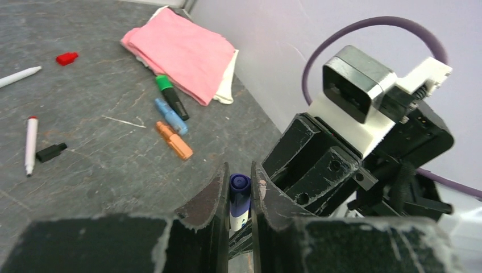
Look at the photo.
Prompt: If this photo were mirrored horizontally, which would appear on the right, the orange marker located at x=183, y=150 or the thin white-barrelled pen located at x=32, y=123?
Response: the thin white-barrelled pen

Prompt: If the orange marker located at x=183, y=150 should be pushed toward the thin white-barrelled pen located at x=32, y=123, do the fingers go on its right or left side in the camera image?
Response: right

